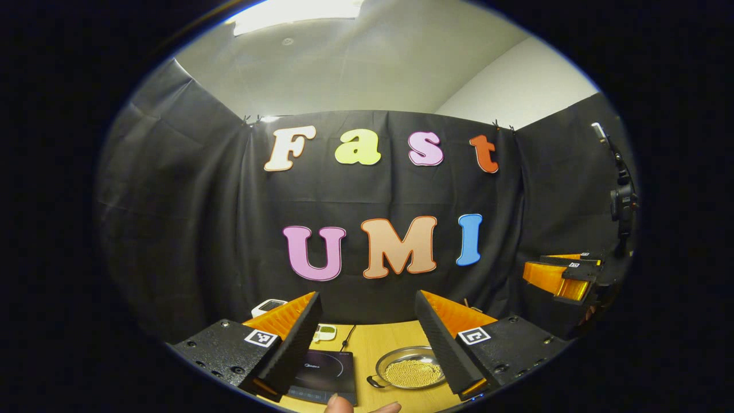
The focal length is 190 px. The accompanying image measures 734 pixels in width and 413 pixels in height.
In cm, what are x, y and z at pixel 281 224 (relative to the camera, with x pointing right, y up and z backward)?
(-41.4, -8.6, -81.6)

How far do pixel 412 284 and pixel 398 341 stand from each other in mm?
326

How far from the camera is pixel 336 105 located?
3.889 ft

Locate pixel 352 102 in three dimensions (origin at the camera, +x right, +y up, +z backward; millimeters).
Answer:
(-113, 942, -1210)

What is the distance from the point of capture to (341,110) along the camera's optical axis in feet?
2.994

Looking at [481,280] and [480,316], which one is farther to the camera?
[481,280]

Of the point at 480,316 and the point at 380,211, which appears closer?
the point at 480,316

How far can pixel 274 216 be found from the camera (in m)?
0.820

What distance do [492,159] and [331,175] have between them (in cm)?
88.6

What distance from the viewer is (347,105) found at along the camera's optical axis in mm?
1203

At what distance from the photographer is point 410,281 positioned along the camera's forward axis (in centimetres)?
77.9

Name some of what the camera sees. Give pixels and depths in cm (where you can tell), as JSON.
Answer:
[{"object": "small wooden table", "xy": [378, 338], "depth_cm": 63.0}, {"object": "pot", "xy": [412, 368]}, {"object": "induction cooktop", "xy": [327, 373]}]

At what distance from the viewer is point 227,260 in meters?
0.738

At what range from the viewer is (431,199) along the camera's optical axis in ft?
2.652

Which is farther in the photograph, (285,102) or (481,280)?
(285,102)

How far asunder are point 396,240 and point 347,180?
1.240 feet

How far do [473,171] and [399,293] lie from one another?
2.582ft

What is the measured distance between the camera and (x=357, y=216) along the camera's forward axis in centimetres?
80.7
